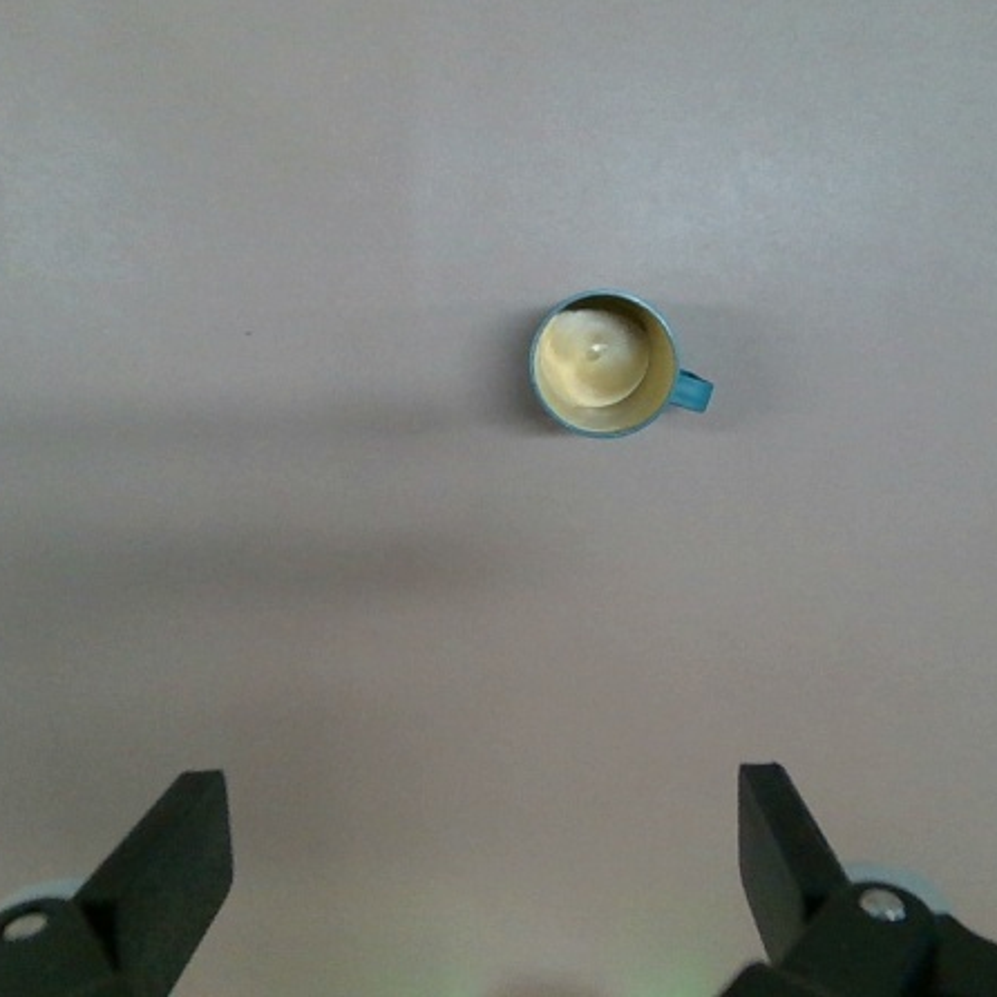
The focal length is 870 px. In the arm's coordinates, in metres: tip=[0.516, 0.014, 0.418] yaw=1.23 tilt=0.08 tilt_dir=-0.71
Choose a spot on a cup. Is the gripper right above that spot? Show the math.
Cup: pixel (609, 372)
Where the gripper would land: (542, 431)
Gap right in the image ≈ 0.045 m
Gap up in the image ≈ 0.039 m
Image right, in the arm's axes = (cos(yaw), sin(yaw)) = (cos(1.23), sin(1.23)) = (0.334, 0.942)
Image up, in the arm's axes = (-sin(yaw), cos(yaw)) = (-0.942, 0.334)
Move = gap right · image right + gap up · image up = 0.045 · (0.334, 0.942) + 0.039 · (-0.942, 0.334) = (-0.022, 0.055) m
New position = tip + move = (0.516, 0.014) + (-0.022, 0.055) = (0.494, 0.069) m
Distance to move = √((-0.022)² + 0.055²) = 0.059 m
Lined up (within 0.02 m)? 0.059 ≥ 0.02, so no
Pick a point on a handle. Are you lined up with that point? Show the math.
Handle: pixel (691, 392)
Where the gripper would land: (542, 431)
Gap right in the image ≈ 0.096 m
Gap up in the image ≈ 0.028 m
Image right, in the arm's axes = (cos(yaw), sin(yaw)) = (cos(1.23), sin(1.23)) = (0.334, 0.942)
Image up, in the arm's axes = (-sin(yaw), cos(yaw)) = (-0.942, 0.334)
Move = gap right · image right + gap up · image up = 0.096 · (0.334, 0.942) + 0.028 · (-0.942, 0.334) = (0.006, 0.100) m
New position = tip + move = (0.516, 0.014) + (0.006, 0.100) = (0.522, 0.114) m
Distance to move = √(0.006² + 0.100²) = 0.100 m
Lined up (within 0.02 m)? 0.100 ≥ 0.02, so no
